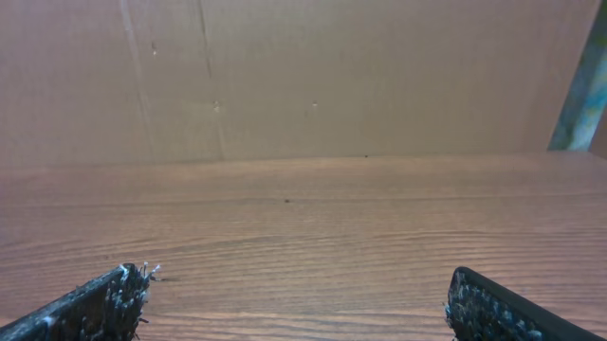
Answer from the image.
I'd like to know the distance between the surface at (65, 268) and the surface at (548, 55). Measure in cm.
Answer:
81.3
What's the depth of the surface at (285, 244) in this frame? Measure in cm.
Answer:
39.0
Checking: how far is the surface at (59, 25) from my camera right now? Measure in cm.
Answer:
54.3
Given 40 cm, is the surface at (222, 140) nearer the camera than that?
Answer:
No.
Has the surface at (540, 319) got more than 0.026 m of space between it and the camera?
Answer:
Yes.
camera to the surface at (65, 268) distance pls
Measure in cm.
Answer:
37.0
